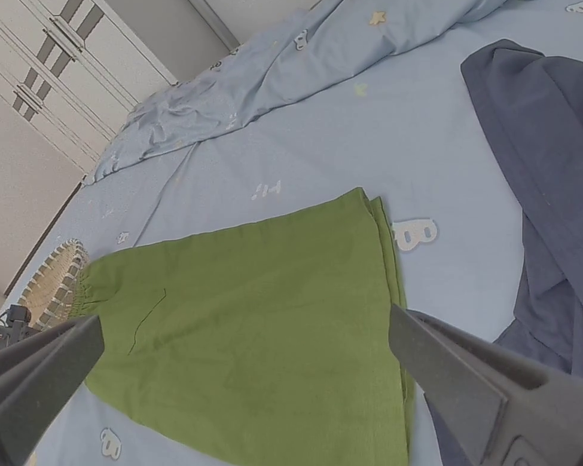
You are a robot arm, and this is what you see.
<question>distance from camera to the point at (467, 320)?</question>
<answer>232 millimeters</answer>
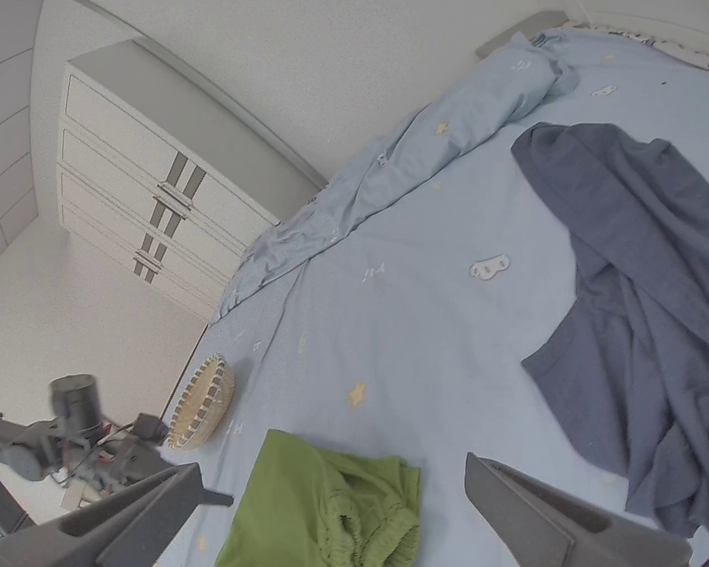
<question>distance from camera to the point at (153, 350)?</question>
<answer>3019 millimeters</answer>
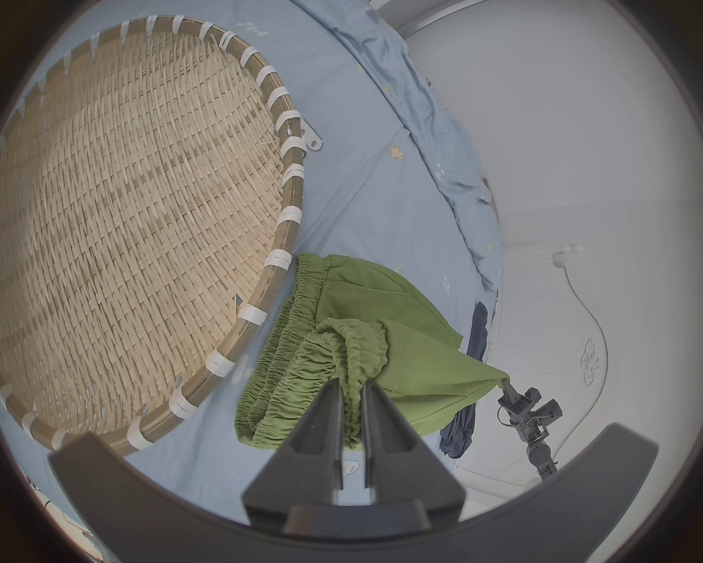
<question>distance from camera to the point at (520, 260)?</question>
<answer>982 millimeters</answer>
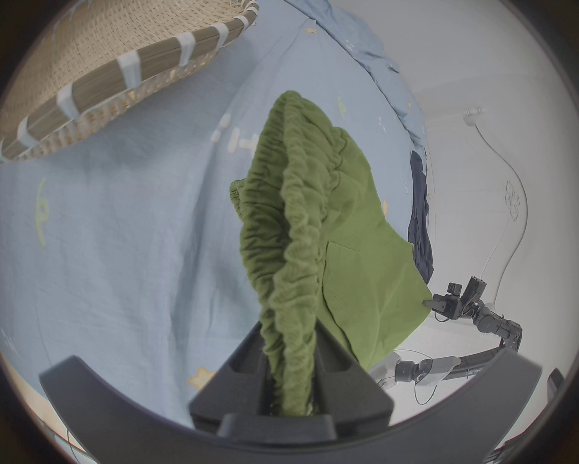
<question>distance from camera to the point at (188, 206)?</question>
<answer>107 millimeters</answer>
